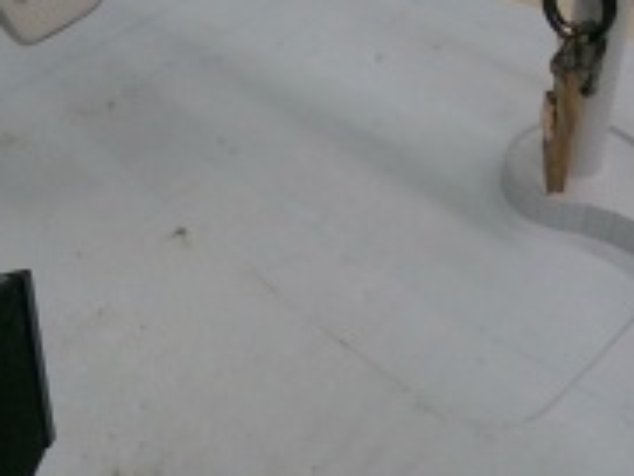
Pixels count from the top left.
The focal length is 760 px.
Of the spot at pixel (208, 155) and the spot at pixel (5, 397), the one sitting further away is the spot at pixel (208, 155).
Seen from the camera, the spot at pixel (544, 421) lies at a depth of 9.6in.
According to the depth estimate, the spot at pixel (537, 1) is 18.5in from the camera.
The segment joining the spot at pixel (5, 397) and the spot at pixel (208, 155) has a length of 11.3in.
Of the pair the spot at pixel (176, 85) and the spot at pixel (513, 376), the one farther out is the spot at pixel (176, 85).
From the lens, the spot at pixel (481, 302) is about 11.2in away.
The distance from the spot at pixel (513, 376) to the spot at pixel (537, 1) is 11.6in.
